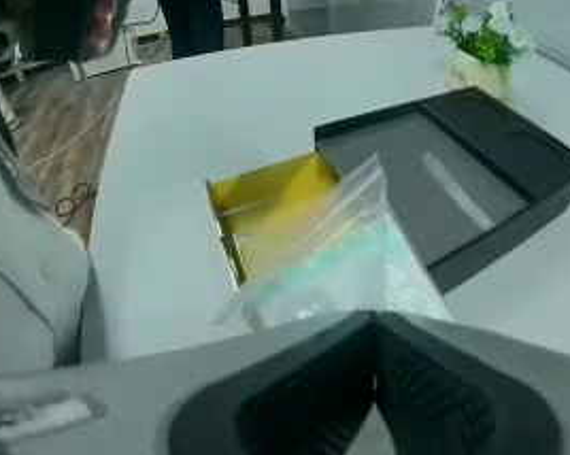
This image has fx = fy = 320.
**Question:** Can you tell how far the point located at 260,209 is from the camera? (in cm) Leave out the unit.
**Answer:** 37.4

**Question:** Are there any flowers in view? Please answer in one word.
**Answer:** Yes

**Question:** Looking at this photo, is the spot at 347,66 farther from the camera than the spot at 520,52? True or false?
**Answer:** True.

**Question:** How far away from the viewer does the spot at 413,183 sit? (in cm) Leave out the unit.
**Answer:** 29.1

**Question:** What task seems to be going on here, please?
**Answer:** Handling or packing plastic bags

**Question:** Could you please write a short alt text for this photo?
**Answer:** A gripper faces clear plastic packaging, a yellow box and a black tray on a white table.

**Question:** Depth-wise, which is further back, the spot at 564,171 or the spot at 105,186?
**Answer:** spot at 105,186

